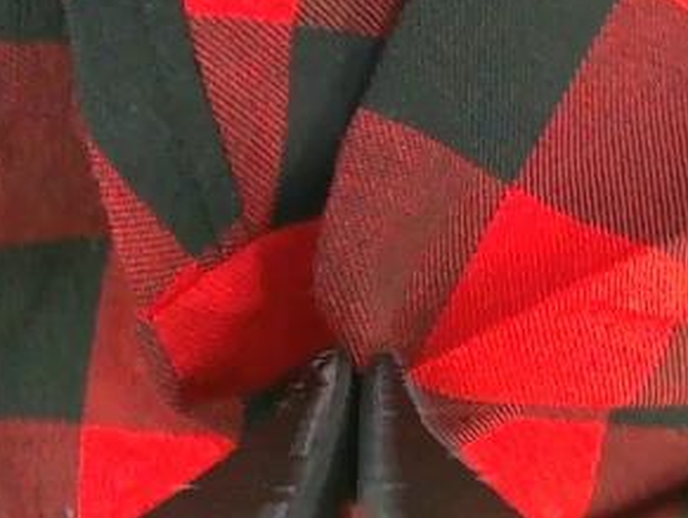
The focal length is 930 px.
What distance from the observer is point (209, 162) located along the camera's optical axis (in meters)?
0.143

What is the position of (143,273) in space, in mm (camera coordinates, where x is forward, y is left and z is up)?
(145, 31, -2)

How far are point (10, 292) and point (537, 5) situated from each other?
0.099 meters

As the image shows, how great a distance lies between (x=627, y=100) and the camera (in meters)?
0.149

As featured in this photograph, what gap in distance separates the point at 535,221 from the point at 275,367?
5.1cm

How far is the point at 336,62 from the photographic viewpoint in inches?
5.74

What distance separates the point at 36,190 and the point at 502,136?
75mm

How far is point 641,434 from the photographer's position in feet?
0.616

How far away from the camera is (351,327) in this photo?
14.9cm

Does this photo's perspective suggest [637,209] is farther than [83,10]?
Yes

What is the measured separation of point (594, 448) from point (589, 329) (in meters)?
0.041

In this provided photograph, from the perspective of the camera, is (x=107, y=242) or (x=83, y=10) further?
(x=107, y=242)

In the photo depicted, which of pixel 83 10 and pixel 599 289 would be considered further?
pixel 599 289

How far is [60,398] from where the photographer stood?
0.171m

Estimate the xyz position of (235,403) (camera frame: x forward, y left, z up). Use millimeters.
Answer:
(166, 19, -26)

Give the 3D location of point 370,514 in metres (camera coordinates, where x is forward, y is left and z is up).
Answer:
(0.083, -0.002, -0.023)

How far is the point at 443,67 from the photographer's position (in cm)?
14.5

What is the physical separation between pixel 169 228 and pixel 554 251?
0.062m

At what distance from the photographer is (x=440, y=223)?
148mm

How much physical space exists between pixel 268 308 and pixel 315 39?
0.044 m

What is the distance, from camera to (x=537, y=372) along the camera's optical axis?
159 mm
